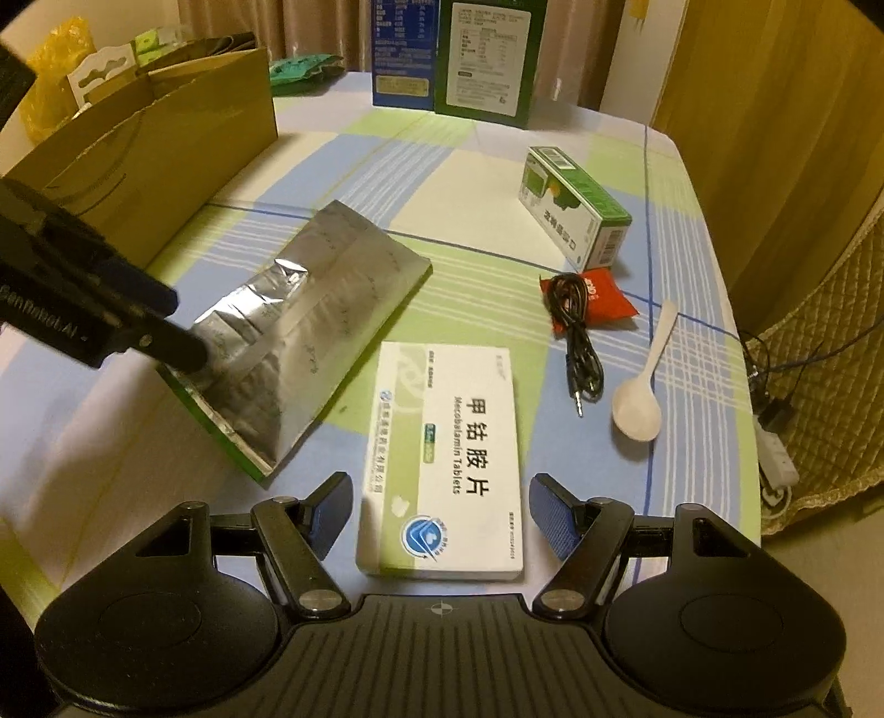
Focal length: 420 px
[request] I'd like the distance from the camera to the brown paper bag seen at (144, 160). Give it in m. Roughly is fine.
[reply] roughly 0.24 metres
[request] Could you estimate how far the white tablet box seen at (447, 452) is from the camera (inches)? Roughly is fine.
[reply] roughly 8 inches
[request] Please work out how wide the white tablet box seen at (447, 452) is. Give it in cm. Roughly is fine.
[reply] roughly 7 centimetres
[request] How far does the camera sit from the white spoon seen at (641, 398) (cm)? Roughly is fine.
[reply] roughly 23 centimetres
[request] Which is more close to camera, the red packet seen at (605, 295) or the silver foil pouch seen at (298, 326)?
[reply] the silver foil pouch
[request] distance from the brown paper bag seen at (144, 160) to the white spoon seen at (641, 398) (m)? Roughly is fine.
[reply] roughly 0.42 metres
